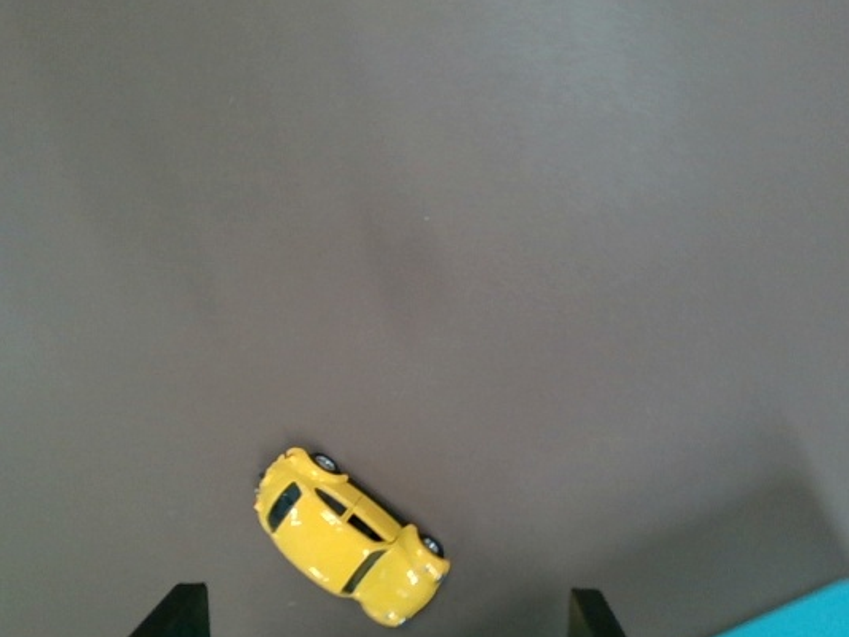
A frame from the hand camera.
Operator: What's the overall length of the yellow beetle car? Round it. Write numbers in words.
Robot: ten centimetres
Operator: The yellow beetle car: how wide? Round it. Write numbers in words.
Robot: five centimetres
